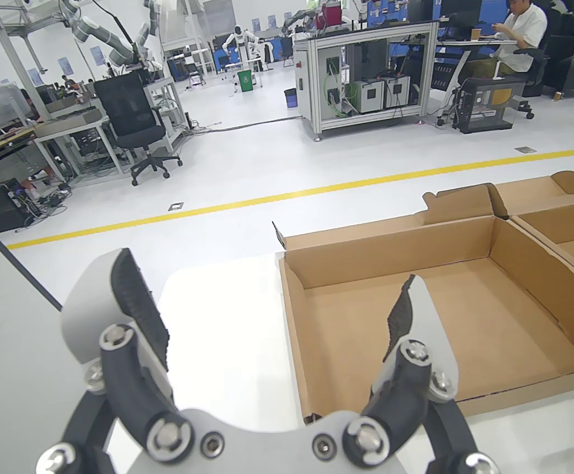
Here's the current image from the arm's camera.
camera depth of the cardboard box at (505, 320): 32 centimeters.
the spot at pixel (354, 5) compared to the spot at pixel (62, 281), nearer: The spot at pixel (62, 281).
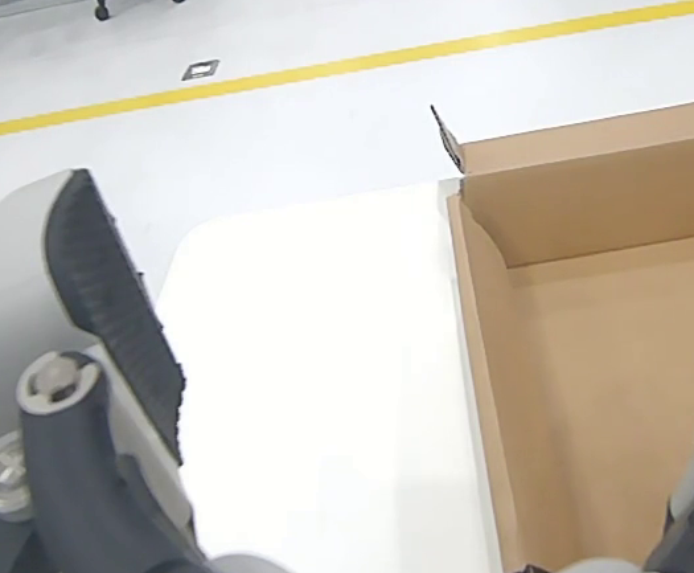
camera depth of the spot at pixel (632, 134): 54 centimeters.
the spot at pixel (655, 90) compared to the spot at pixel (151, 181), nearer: The spot at pixel (655, 90).
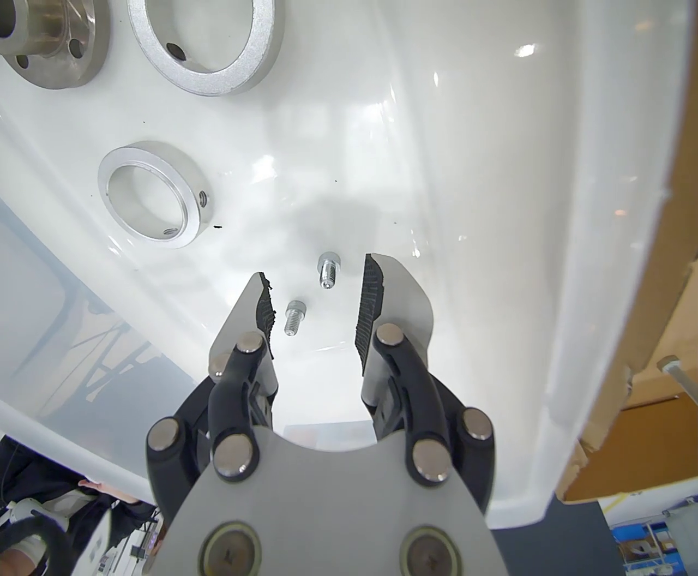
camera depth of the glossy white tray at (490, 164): 11 centimeters.
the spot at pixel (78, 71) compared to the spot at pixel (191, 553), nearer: The spot at pixel (191, 553).
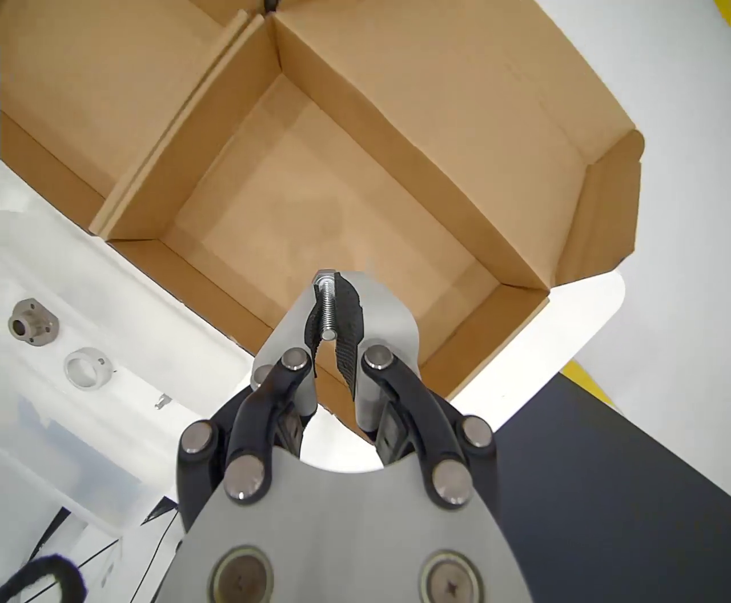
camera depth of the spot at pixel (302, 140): 26 centimeters.
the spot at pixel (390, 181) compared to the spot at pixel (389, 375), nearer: The spot at pixel (389, 375).
